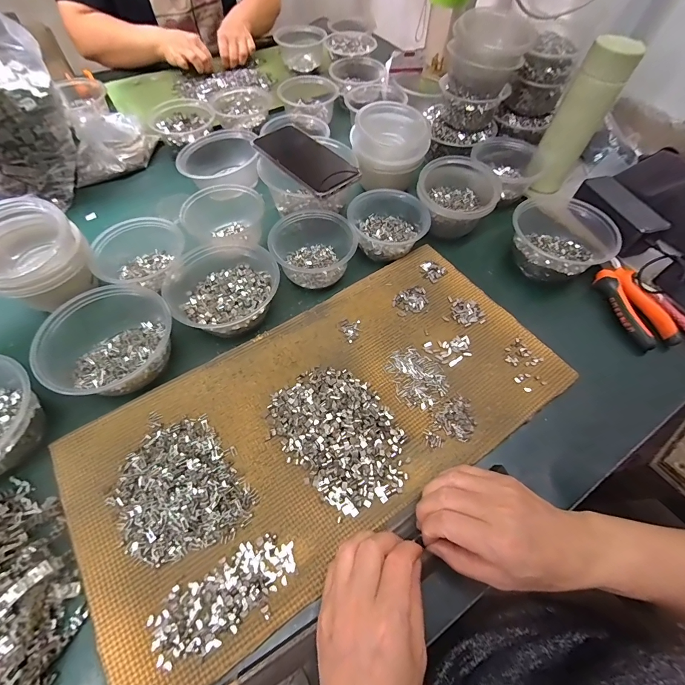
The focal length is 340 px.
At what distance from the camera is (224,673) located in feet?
0.858

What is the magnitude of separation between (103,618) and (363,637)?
219 millimetres

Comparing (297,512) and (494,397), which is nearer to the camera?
(297,512)

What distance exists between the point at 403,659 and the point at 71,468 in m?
0.341

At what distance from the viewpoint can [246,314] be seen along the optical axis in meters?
0.412

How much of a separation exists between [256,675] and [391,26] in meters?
1.385

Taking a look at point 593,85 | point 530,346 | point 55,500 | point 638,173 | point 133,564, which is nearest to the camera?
point 133,564

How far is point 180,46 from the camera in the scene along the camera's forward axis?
2.337 feet

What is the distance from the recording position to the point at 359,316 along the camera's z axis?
444 millimetres

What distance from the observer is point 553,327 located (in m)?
0.573

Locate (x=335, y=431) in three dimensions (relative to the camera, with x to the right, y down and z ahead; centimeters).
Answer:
(-0.7, 9.1, 35.2)

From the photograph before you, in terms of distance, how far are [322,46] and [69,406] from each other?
0.854 m

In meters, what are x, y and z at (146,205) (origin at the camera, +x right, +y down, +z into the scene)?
(-0.327, -0.228, 0.569)

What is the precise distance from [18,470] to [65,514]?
74 millimetres

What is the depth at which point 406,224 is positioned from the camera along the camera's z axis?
51.2 centimetres

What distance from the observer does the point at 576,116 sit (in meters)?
0.496

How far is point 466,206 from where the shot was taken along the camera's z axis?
50.1 centimetres

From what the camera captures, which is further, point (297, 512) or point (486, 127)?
point (486, 127)

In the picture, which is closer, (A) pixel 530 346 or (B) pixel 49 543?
(B) pixel 49 543

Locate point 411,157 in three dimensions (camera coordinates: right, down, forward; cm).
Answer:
(10.6, -28.6, 52.6)

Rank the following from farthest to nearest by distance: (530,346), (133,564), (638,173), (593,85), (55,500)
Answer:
(638,173) → (593,85) → (530,346) → (55,500) → (133,564)

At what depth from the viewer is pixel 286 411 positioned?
368 millimetres

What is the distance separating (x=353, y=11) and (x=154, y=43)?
0.669 meters
